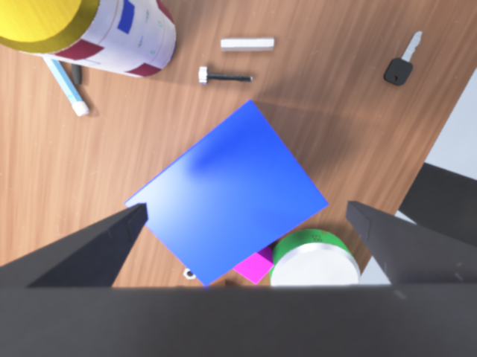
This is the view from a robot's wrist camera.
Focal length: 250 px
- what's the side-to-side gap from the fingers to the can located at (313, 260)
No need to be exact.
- That's 6cm to the right.
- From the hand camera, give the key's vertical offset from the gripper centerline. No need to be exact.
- Should be 9cm up.
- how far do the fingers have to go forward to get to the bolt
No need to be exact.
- The bolt is 10cm ahead.
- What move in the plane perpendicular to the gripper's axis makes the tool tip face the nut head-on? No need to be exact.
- About 6cm to the left and 13cm down.
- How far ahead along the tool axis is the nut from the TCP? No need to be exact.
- Estimated 11cm.
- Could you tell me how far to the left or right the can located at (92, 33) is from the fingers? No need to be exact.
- About 7cm to the left, I think.
